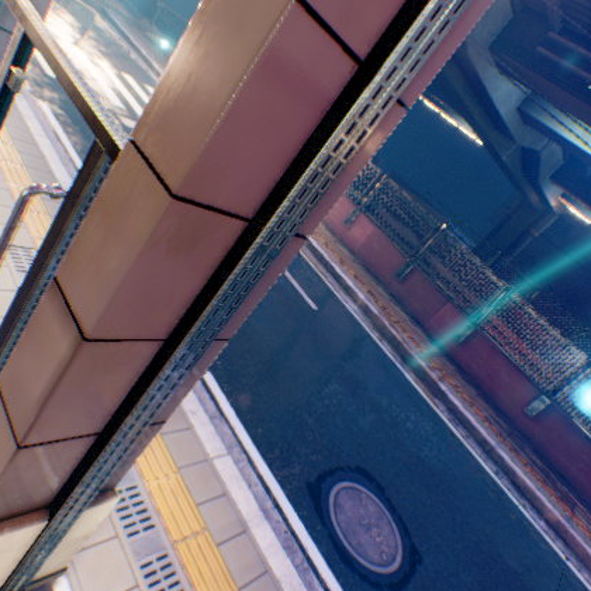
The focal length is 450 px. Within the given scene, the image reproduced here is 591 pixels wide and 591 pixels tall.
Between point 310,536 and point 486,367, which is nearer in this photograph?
point 310,536

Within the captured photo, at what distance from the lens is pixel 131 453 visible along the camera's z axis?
2.20 meters

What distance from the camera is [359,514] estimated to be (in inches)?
199

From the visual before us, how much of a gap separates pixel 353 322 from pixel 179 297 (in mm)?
8338

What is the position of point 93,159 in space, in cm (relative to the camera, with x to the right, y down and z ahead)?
(-91, -61, 208)

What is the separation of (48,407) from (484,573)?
615cm

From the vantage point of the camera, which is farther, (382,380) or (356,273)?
(356,273)

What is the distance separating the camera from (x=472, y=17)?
1401 mm

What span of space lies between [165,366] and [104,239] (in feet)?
1.75

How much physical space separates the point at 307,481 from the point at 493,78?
1940 centimetres

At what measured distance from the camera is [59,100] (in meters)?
8.97

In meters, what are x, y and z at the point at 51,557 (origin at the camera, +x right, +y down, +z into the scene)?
(-1.32, 1.43, 2.45)

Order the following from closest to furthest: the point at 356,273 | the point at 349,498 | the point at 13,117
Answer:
the point at 349,498
the point at 13,117
the point at 356,273

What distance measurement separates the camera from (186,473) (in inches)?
149

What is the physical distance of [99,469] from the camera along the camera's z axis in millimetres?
1987

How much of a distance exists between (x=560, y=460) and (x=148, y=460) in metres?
9.49

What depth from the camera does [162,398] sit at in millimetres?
1865

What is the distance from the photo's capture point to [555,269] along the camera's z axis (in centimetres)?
4789

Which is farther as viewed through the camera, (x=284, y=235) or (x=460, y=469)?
(x=460, y=469)

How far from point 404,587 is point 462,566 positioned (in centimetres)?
132

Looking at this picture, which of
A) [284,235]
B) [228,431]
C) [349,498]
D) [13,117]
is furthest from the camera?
[13,117]

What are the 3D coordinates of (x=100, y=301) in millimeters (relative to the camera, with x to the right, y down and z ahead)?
(-601, 22, 1411)

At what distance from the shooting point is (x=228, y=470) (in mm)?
4093
